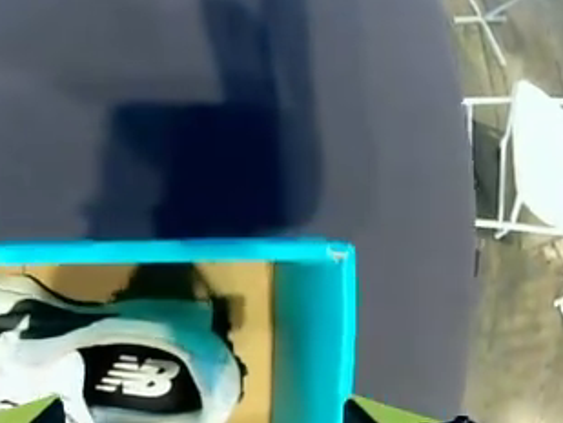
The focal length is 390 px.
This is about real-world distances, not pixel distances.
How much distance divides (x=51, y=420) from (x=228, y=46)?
0.33 m

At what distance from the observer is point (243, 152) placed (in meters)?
0.33

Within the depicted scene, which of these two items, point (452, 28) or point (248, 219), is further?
point (452, 28)

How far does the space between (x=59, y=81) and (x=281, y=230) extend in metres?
0.24

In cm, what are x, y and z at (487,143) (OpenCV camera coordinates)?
(84.2, -29.1, 138.9)

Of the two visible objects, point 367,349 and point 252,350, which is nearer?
point 252,350

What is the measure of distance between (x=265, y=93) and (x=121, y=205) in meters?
0.16

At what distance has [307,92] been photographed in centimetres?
34.8

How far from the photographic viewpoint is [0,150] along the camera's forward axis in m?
0.27

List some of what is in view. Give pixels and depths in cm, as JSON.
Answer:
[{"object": "shoe", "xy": [66, 367], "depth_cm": 17.6}]

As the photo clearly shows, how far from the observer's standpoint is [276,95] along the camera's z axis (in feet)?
1.11

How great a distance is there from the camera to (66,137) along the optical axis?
285 millimetres

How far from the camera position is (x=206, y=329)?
0.25 m

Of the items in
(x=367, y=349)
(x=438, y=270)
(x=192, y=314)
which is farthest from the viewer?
(x=438, y=270)

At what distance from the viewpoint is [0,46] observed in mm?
270

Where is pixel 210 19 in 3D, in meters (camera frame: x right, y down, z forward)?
(-0.059, -0.183, 0.328)

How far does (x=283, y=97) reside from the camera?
0.34 metres

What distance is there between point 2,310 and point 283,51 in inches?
12.79
